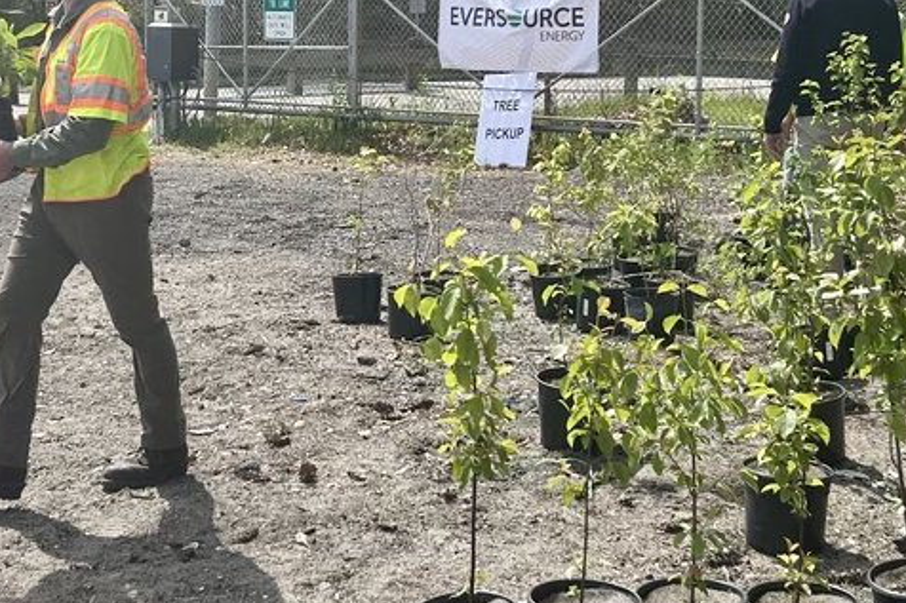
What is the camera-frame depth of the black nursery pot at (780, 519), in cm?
459.8
